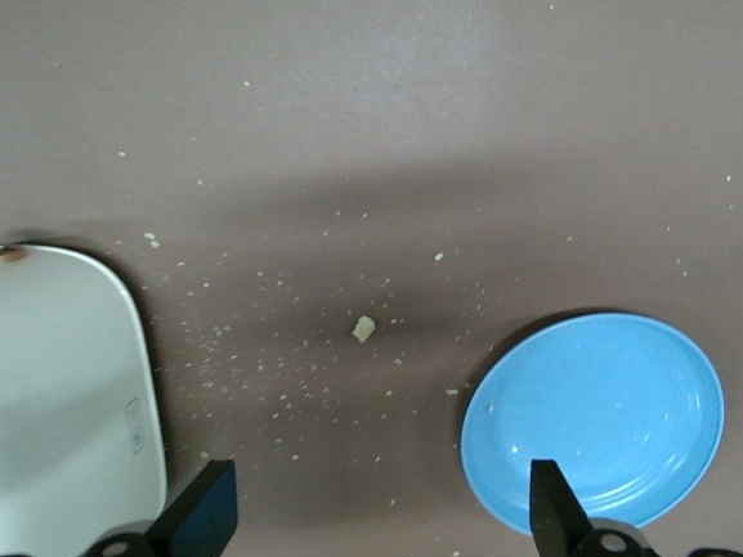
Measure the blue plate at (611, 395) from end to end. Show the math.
Actual size ≈ 19.6 cm
Edge pixels: (462, 430), (723, 412)
Size in pixels = √((723 - 462)² + (430 - 412)²) = 262 px
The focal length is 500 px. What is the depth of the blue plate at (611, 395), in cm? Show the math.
Depth = focal length · actual size / size in pixels = 500 · 19.6 / 262 = 37.4 cm
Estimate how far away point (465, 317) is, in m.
0.364
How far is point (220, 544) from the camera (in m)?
0.141
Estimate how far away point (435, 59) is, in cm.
31.1
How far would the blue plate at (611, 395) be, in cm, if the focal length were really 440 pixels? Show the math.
Depth = focal length · actual size / size in pixels = 440 · 19.6 / 262 = 32.9 cm
